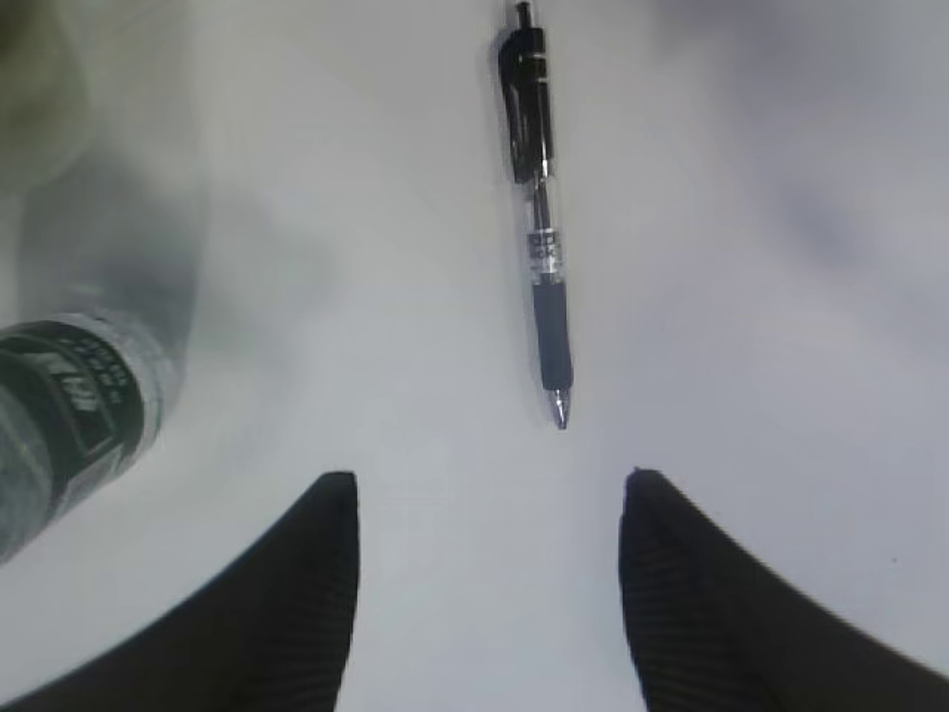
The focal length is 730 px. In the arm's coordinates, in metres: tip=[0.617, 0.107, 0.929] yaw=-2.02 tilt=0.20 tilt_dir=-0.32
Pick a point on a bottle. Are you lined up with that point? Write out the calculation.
Bottle: at (74, 417)
Going straight down, the gripper lands at: (492, 354)
Offset right in the picture ≈ -0.114 m
Offset up in the picture ≈ -0.007 m
Picture right, in the arm's axes = (cos(yaw), sin(yaw)) = (cos(-2.02), sin(-2.02)) = (-0.434, -0.901)
Picture up, in the arm's axes = (-sin(yaw), cos(yaw)) = (0.901, -0.434)
Move = offset right · picture right + offset up · picture up = -0.114 · (-0.434, -0.901) + (-0.007) · (0.901, -0.434) = (0.043, 0.106) m
Target = tip + move = (0.617, 0.107) + (0.043, 0.106) = (0.660, 0.213) m
Distance to move = √(0.043² + 0.106²) = 0.114 m
Lined up (within 0.02 m)? 0.114 ≥ 0.02, so no
